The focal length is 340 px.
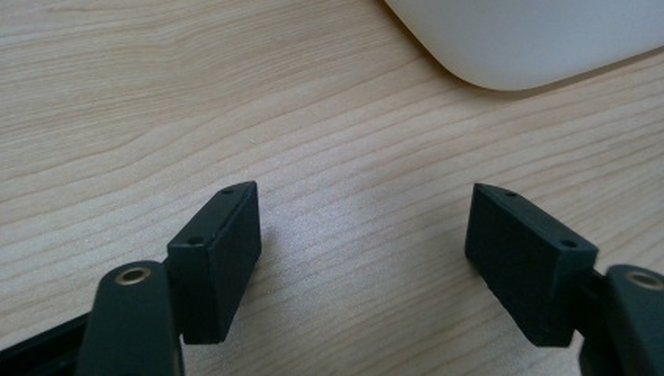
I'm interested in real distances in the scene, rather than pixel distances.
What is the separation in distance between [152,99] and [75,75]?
0.126 feet

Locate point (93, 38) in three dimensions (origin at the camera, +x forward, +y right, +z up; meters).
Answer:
(0.153, -0.108, 0.068)

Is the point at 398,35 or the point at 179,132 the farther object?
the point at 398,35

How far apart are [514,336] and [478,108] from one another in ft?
0.275

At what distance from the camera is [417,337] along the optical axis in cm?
9.3

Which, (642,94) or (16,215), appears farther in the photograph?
(642,94)

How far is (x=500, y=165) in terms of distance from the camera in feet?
0.397

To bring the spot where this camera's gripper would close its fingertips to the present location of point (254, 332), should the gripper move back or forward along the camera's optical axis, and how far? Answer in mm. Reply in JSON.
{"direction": "back", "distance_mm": 20}

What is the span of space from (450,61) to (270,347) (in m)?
0.118

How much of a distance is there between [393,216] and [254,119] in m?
0.064

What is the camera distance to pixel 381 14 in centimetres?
16.4

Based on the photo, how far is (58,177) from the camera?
11.7cm

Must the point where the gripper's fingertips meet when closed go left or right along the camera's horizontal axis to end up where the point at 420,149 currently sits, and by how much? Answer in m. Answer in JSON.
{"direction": "right", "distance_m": 0.022}

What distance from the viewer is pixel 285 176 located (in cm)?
11.8

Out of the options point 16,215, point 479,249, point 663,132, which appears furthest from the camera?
point 663,132

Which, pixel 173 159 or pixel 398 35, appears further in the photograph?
pixel 398 35

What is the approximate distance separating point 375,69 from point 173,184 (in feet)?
0.304

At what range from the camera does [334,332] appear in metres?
0.093

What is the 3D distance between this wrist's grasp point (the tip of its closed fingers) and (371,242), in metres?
0.012

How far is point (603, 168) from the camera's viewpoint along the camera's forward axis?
12.1 centimetres

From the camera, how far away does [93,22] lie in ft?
0.523

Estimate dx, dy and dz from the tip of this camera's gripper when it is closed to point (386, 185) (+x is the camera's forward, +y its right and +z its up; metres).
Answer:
(0.004, 0.008, 0.007)

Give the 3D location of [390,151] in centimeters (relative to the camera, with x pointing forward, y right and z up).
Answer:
(12.4, 2.2, 1.3)

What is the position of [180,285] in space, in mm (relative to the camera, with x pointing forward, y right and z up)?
(63, -28, -18)

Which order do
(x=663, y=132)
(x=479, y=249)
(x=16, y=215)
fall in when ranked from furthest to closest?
(x=663, y=132), (x=16, y=215), (x=479, y=249)

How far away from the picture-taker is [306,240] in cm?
10.6

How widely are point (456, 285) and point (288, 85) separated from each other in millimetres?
98
